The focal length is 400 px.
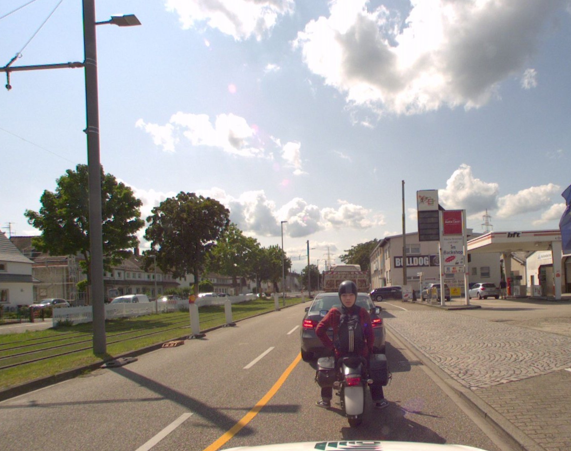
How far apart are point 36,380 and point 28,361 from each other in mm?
3995

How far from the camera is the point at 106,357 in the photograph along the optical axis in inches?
399

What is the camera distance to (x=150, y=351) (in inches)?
464

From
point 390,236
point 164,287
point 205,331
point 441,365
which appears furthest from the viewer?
point 164,287

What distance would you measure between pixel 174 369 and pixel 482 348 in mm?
6786

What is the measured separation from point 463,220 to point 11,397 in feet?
77.9

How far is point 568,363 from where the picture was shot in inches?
244

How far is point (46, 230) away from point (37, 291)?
3222cm

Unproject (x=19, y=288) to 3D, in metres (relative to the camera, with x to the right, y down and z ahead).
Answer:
(-26.75, 6.68, 45.16)

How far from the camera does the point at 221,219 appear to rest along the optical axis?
44761mm

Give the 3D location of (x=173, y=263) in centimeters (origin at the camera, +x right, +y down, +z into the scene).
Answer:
(-1148, 415, 4477)

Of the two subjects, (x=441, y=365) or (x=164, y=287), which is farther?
(x=164, y=287)

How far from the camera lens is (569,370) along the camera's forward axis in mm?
5699

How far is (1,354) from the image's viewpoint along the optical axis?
1300cm

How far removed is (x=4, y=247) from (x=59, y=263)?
6622mm

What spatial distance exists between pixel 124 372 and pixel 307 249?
6232 centimetres

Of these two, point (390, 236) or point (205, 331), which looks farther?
point (390, 236)

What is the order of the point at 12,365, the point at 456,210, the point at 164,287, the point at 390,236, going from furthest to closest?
the point at 164,287, the point at 390,236, the point at 456,210, the point at 12,365

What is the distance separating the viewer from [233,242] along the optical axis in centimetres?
6092

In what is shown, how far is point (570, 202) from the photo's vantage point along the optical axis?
51.7 feet

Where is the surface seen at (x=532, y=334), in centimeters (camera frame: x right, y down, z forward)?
(670, 285, 984)

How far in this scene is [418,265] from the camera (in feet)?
156

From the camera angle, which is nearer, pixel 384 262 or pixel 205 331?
pixel 205 331
